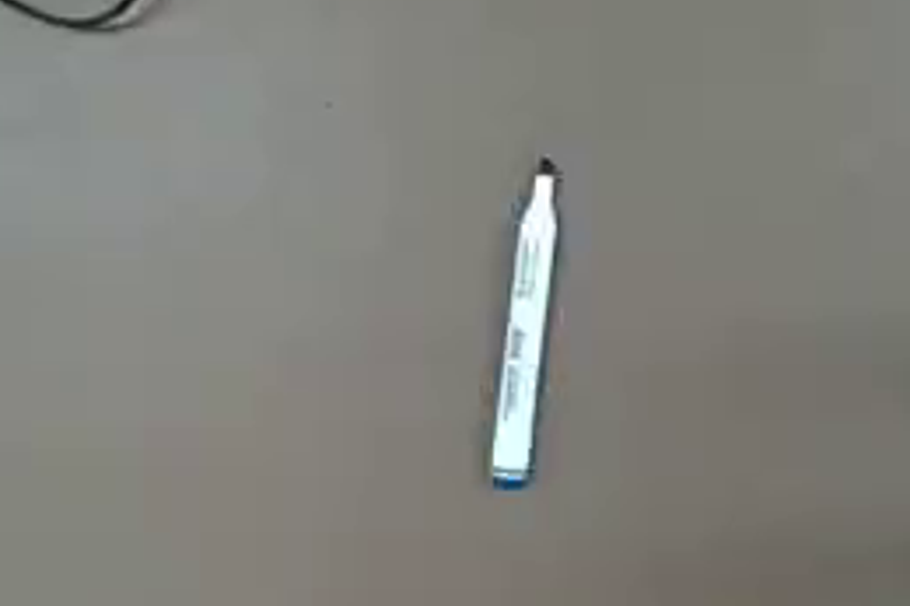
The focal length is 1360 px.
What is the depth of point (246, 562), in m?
0.60
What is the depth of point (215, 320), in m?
0.58
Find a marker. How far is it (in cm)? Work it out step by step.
Location: (537, 229)
Opposite edges: (509, 488), (542, 161)
Size in pixels = √((542 − 509)² + (488 − 161)²) = 329 px
True size ≈ 13.7 cm
Depth = focal length × true size / size in pixels = 1360 × 13.7 / 329 = 56.6 cm
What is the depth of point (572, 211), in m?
0.57
